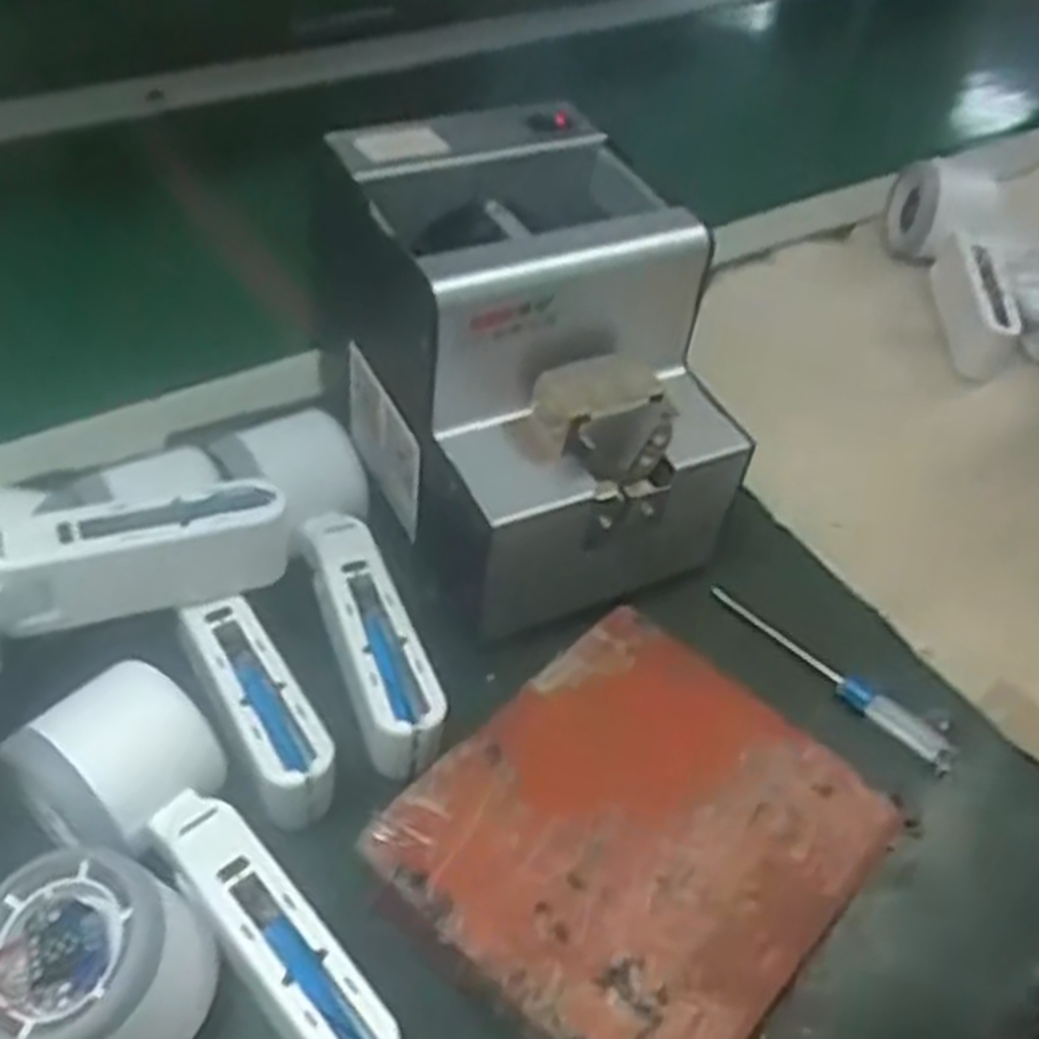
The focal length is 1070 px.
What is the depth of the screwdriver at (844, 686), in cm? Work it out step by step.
Edge pixels: (716, 585), (951, 762)
True size parallel to the image plane ≈ 12.6 cm
Size in the image = sqrt((951 - 716)^2 + (762 - 585)^2) = 294 px
Depth = focal length * true size / size in the image = 1070 * 12.6 / 294 = 45.9 cm
